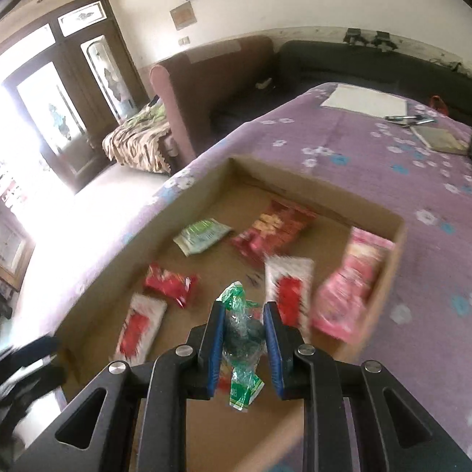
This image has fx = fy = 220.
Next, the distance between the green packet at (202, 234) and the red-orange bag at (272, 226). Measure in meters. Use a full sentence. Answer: The Euclidean distance from the green packet at (202, 234) to the red-orange bag at (272, 226) measures 0.066 m.
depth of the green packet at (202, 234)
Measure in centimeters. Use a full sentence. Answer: The green packet at (202, 234) sits 20.6 cm from the camera.
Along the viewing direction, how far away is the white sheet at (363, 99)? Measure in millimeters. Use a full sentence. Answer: The z-distance from the camera to the white sheet at (363, 99) is 370 mm.
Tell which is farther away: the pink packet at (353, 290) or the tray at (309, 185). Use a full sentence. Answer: Between the tray at (309, 185) and the pink packet at (353, 290), the one that lies farther from the camera is the tray.
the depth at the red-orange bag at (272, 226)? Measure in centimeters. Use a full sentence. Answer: The camera is separated from the red-orange bag at (272, 226) by 19.0 cm.
